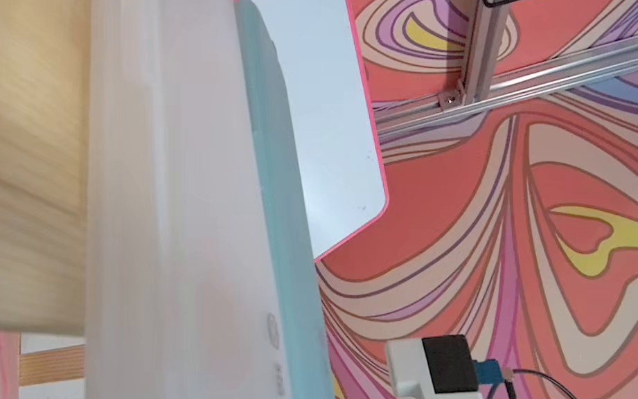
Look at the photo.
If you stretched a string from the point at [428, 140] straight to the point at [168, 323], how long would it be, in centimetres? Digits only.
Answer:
75.1
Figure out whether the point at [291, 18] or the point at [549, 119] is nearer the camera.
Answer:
point at [291, 18]
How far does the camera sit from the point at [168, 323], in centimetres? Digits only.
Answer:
7.4
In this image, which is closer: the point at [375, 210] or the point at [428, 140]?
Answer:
point at [375, 210]
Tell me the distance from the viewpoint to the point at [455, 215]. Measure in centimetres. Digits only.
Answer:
74.5
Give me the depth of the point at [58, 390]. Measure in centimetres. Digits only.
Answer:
33.9
